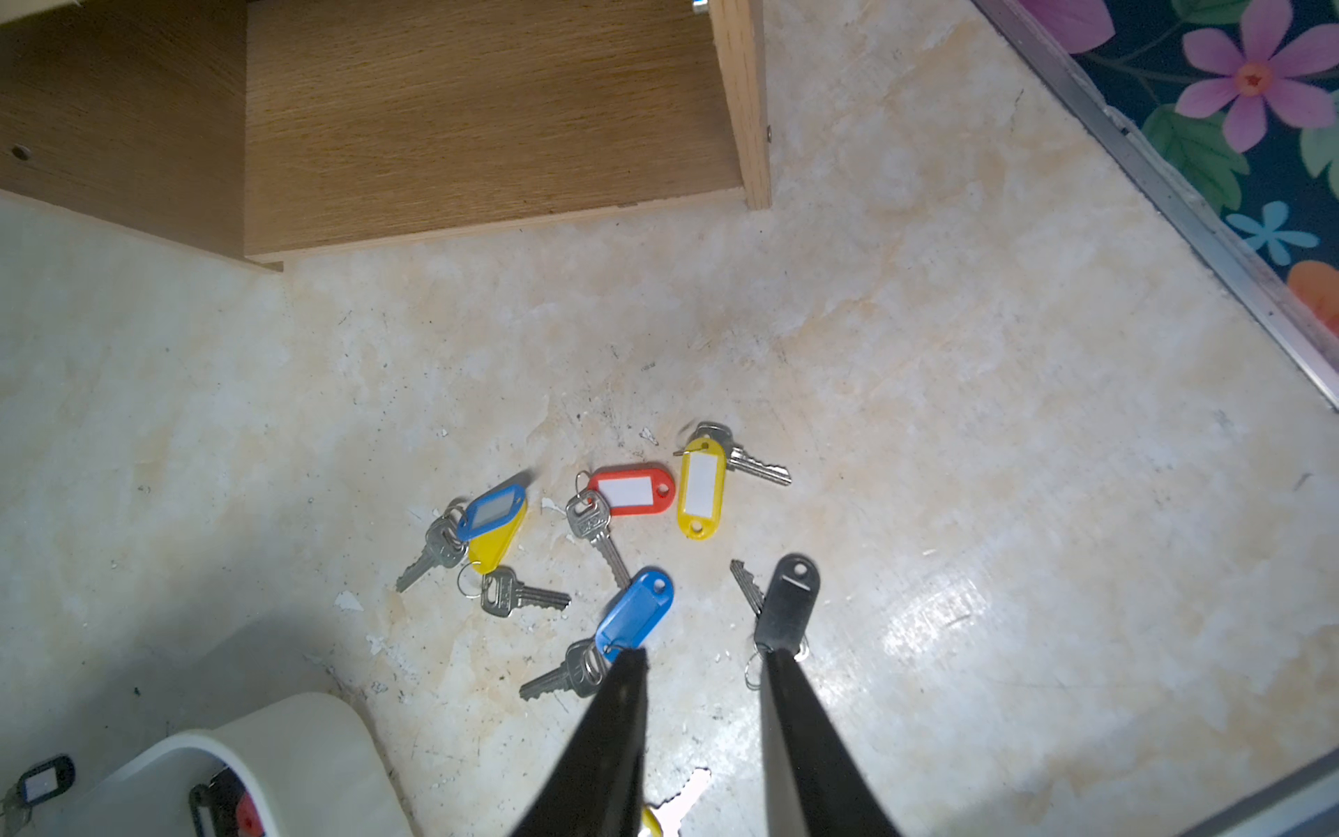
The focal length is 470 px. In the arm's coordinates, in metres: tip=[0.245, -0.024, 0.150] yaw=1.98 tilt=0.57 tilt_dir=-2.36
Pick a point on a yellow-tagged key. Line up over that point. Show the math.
Yellow-tagged key: at (704, 455)
Where the gripper would land: (751, 537)
Gap right in the picture ≈ -0.024 m
Gap up in the picture ≈ 0.039 m
Picture right, in the arm's axes = (cos(yaw), sin(yaw)) = (cos(1.98), sin(1.98)) = (-0.398, 0.917)
Picture up, in the arm's axes = (-sin(yaw), cos(yaw)) = (-0.917, -0.398)
Move = gap right × picture right + gap up × picture up = -0.024 × (-0.398, 0.917) + 0.039 × (-0.917, -0.398) = (-0.026, -0.038) m
Target = tip + move = (0.245, -0.024) + (-0.026, -0.038) = (0.219, -0.062) m
Distance to move = √((-0.026)² + (-0.038)²) = 0.046 m
Already lined up (within 0.02 m)? 0.046 ≥ 0.02, so no
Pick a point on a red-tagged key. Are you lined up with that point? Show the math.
Red-tagged key: at (634, 486)
Where the gripper would land: (751, 537)
Gap right in the picture ≈ -0.061 m
Gap up in the picture ≈ 0.023 m
Picture right, in the arm's axes = (cos(yaw), sin(yaw)) = (cos(1.98), sin(1.98)) = (-0.398, 0.917)
Picture up, in the arm's axes = (-sin(yaw), cos(yaw)) = (-0.917, -0.398)
Move = gap right × picture right + gap up × picture up = -0.061 × (-0.398, 0.917) + 0.023 × (-0.917, -0.398) = (0.003, -0.065) m
Target = tip + move = (0.245, -0.024) + (0.003, -0.065) = (0.248, -0.089) m
Distance to move = √(0.003² + (-0.065)²) = 0.065 m
Lined up (within 0.02 m)? 0.065 ≥ 0.02, so no
